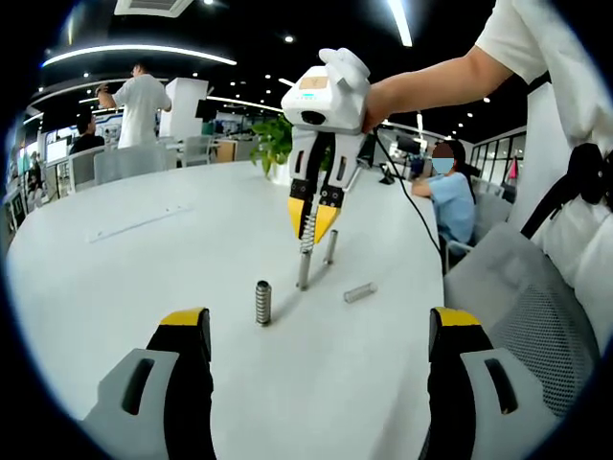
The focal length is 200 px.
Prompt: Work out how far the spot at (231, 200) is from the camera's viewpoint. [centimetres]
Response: around 53.2 cm

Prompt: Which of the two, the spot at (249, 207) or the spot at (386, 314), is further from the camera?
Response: the spot at (249, 207)

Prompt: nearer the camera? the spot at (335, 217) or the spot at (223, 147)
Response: the spot at (335, 217)

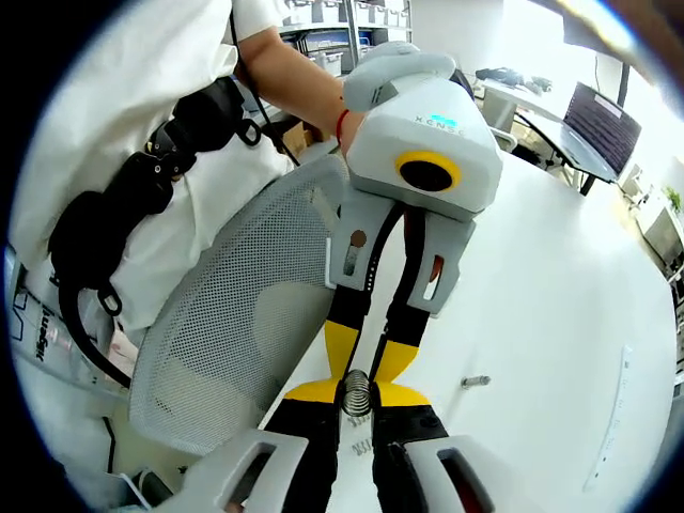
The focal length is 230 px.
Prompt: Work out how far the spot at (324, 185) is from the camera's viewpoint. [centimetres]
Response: around 28.6 cm

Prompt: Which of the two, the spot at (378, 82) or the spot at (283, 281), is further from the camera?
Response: the spot at (283, 281)

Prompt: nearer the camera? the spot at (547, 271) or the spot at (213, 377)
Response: the spot at (213, 377)

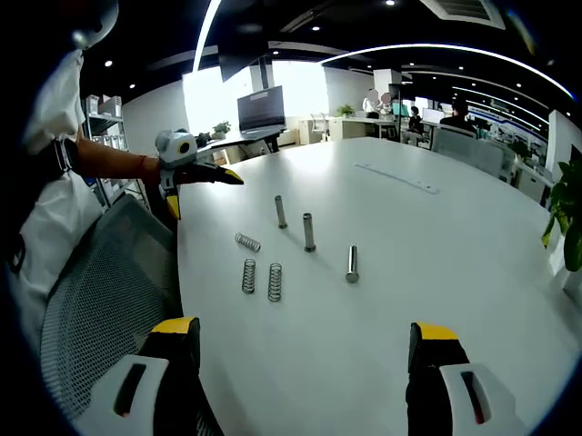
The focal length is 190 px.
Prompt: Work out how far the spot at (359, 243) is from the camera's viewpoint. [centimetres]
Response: around 28.2 cm

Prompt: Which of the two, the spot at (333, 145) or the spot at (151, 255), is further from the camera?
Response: the spot at (333, 145)

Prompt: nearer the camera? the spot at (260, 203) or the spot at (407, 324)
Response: the spot at (407, 324)

